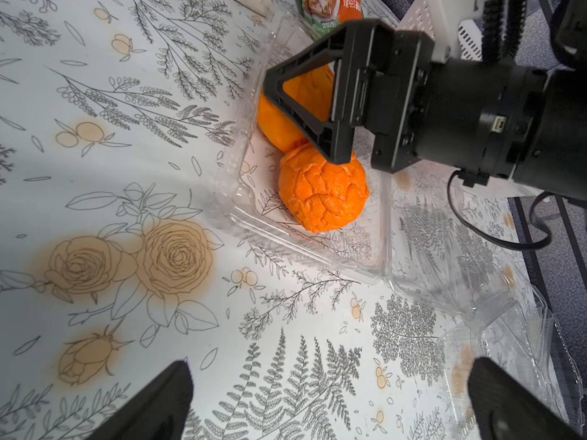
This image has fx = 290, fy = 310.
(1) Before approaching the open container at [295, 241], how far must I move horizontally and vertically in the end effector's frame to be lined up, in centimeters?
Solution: 2.5 cm to the left and 3.7 cm down.
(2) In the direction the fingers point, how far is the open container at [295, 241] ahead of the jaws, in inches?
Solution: 5.1 in.
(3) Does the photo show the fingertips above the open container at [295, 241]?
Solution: No.
